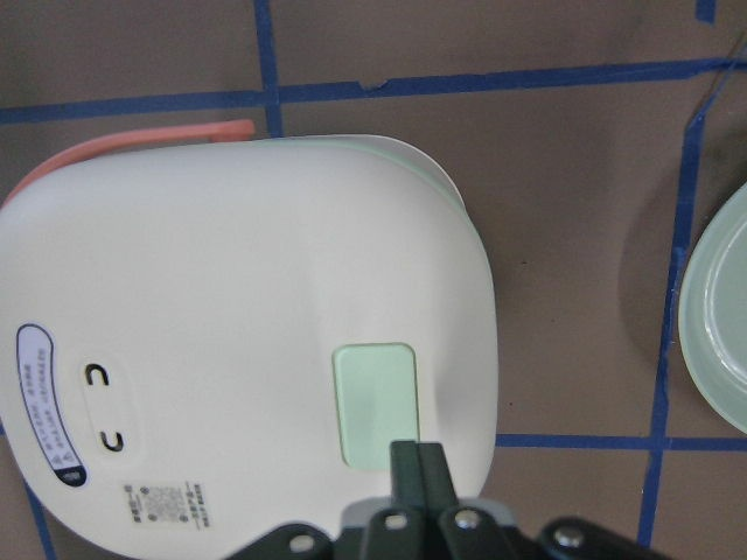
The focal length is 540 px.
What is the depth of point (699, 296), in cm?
31.3
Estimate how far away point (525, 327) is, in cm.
35.1
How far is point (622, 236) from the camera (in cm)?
32.6
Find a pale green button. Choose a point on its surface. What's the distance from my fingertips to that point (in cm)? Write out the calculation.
Where the fingertips would meet: pixel (417, 479), depth ≈ 16.0 cm
Pale green button: pixel (375, 373), depth ≈ 16.8 cm
Forward = object depth - fingertip depth = 16.8 - 16.0 = 0.8 cm
Right of the fingertips ≈ -1.2 cm
Down from the fingertips ≈ -3.0 cm
Total distance = √(forward² + right² + down²) = √(0.8² + (-1.2)² + (-3.0)²) = 3.3 cm
